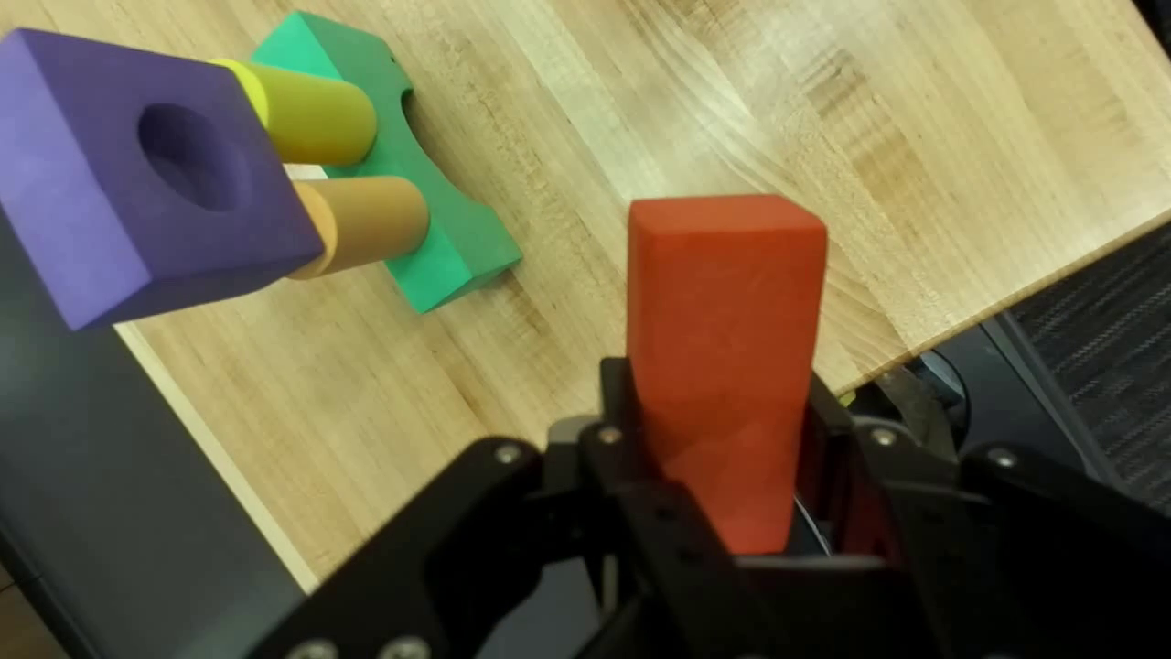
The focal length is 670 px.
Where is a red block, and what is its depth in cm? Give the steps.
Pixel: (727, 292)
Opposite edges: (631, 373), (811, 376)
Size in pixels = sqrt((811 - 631)^2 + (376 - 373)^2) = 180 px
True size: about 3.8 cm
Distance = focal length * true size / size in pixels = 670 * 3.8 / 180 = 14.1 cm
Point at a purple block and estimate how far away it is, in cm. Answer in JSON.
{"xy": [91, 174], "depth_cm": 17.8}
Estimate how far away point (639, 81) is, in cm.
35.7
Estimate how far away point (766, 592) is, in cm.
8.9
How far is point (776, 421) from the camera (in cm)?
14.4
